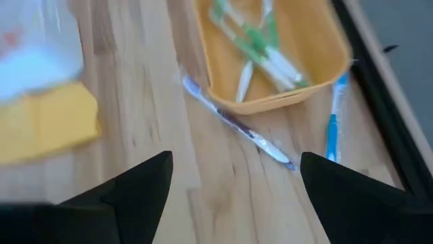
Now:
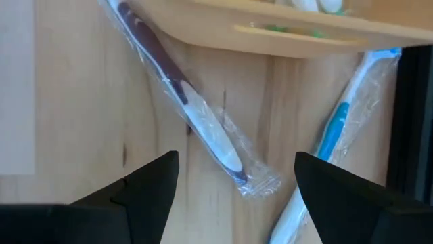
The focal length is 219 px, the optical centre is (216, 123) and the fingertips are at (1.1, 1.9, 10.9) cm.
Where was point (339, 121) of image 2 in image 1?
[332, 124]
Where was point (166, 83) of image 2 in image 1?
[243, 133]
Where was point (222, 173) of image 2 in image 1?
[281, 166]
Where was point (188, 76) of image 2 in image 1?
[251, 127]
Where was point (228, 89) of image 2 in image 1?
[270, 127]
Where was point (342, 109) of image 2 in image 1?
[332, 118]
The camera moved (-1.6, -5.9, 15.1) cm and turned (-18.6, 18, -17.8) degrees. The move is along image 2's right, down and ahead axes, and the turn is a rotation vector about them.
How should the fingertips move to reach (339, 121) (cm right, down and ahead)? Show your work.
In image 1: (332, 124)
Lens distortion: small
Corrected for the turn = (332, 124) rotated by (18.6, -18, 17.8) degrees = (262, 78)
Shift in x = 262 - 339 = -77 px
Pixels from centre = 262 - 216 = 46 px
Depth = (focal length * move right - pixels from centre * move ahead) / shift = (219 * (-1.6) - 46 * 15.1) / (-77) = (-350.4 - 694.6) / (-77) = -1045 / (-77) = 13.6 cm
Right of the camera = (x - centre x) * depth / focal length = (339 - 216) * 13.6 / 219 = 7.6 cm
Down from the camera = (y - centre y) * depth / focal length = (121 - 123) * 13.6 / 219 = -0.1 cm
From the fingertips = (right, down, depth) - fingertips = (7.6, -0.1, 13.6) - (1.1, 1.9, 10.9) = (6.5, -2.0, 2.7) cm
Between the fingers? no
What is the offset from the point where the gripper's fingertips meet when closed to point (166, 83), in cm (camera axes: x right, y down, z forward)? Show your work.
In image 1: (243, 133)
Lens distortion: small
Corrected for the turn = (243, 133) rotated by (18.6, -18, 17.8) degrees = (181, 58)
Shift in y = 58 - 83 = -25 px
Pixels from centre = 58 - 123 = -65 px
Depth = (focal length * move down - pixels from centre * move ahead) / shift = (219 * (-5.9) - (-65) * 15.1) / (-25) = (-1292.1 - (-981.5)) / (-25) = -310.6 / (-25) = 12.4 cm
Right of the camera = (x - centre x) * depth / focal length = (166 - 216) * 12.4 / 219 = -2.8 cm
Down from the camera = (y - centre y) * depth / focal length = (83 - 123) * 12.4 / 219 = -2.3 cm
From the fingertips = (right, down, depth) - fingertips = (-2.8, -2.3, 12.4) - (1.1, 1.9, 10.9) = (-3.9, -4.2, 1.5) cm
Between the fingers? no
